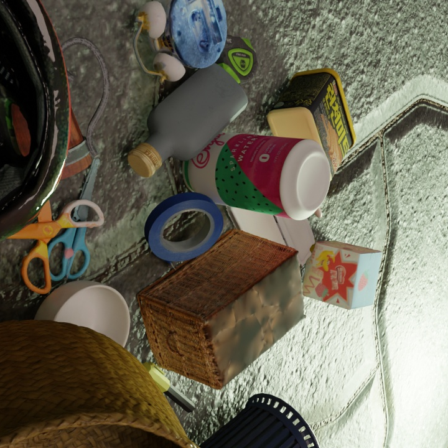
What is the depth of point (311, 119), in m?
0.76
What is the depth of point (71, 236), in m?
0.59
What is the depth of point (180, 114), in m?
0.62
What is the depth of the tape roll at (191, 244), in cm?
67.8
